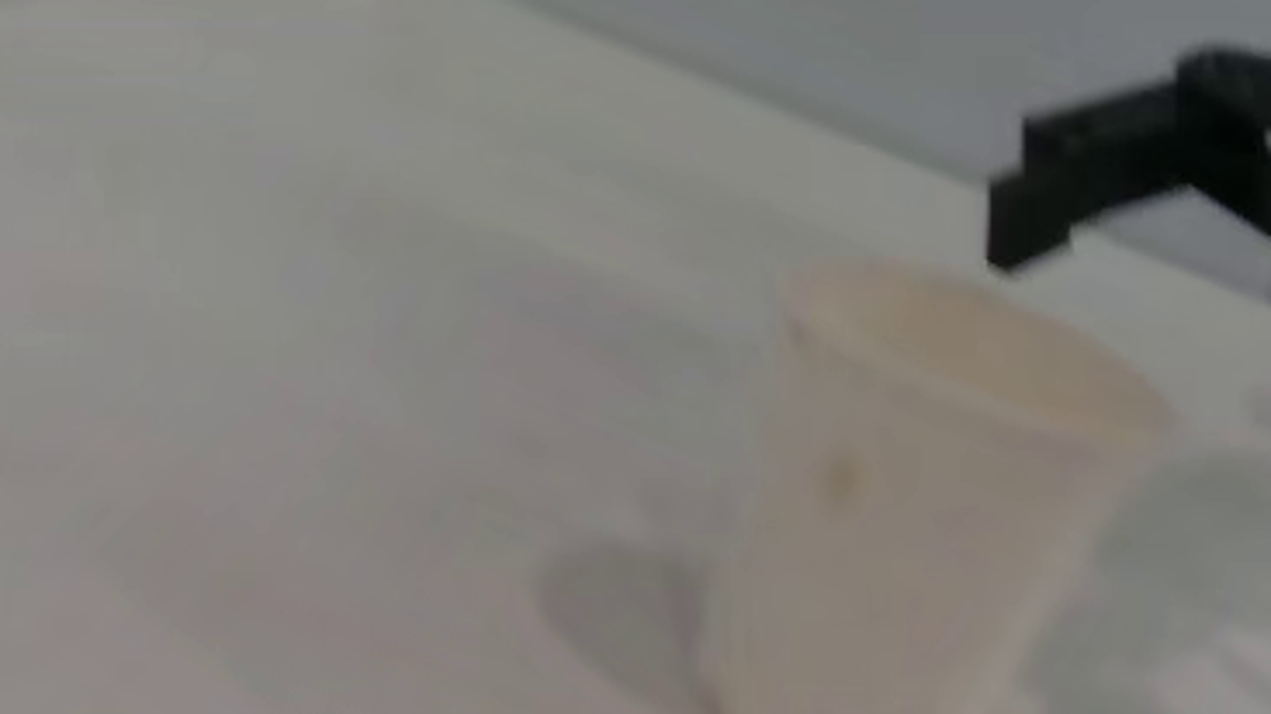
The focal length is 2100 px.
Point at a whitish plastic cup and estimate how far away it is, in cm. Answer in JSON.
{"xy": [957, 438], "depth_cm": 35.2}
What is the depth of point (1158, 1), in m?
0.819
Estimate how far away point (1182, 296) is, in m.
0.795
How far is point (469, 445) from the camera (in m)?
0.474
